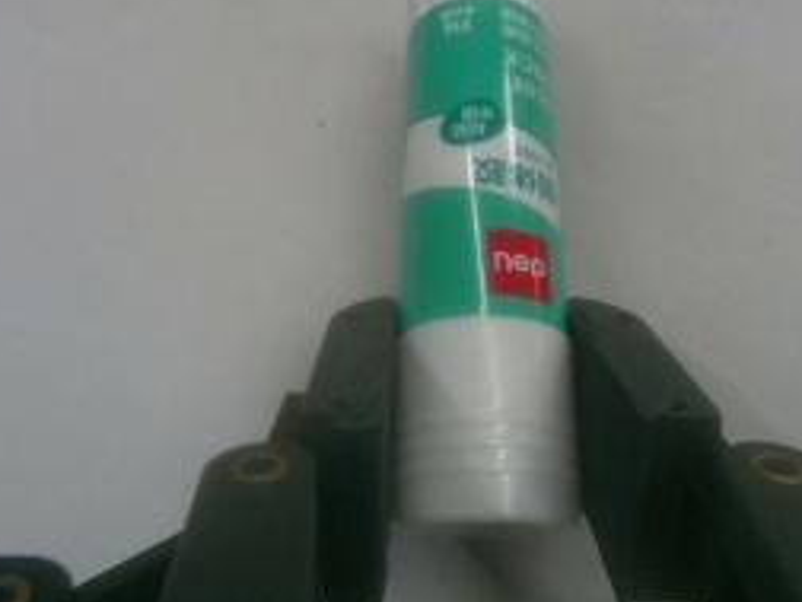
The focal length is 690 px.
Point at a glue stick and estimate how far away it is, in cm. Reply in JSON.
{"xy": [482, 374], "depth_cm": 7.8}
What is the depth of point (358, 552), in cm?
7.0
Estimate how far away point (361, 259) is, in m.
0.124
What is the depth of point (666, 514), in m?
0.071
